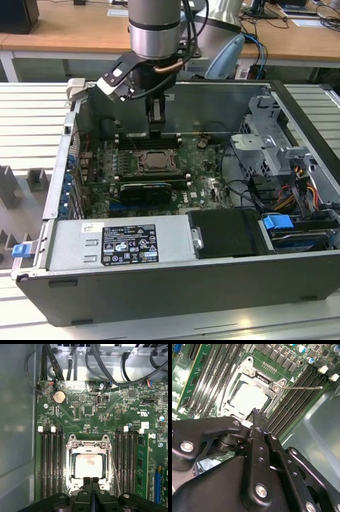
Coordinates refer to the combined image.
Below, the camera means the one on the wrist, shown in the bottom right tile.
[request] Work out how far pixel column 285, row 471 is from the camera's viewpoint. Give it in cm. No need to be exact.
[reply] Approximately 9 cm.
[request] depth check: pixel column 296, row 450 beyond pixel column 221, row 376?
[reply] No.
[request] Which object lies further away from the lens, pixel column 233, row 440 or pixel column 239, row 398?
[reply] Pixel column 239, row 398.
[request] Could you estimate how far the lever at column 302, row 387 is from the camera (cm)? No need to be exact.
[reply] Approximately 21 cm.
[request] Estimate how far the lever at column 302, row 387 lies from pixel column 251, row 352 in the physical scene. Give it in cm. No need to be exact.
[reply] Approximately 9 cm.
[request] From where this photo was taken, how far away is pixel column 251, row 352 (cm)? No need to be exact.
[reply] Approximately 19 cm.
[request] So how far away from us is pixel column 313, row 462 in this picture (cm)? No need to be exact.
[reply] Approximately 19 cm.
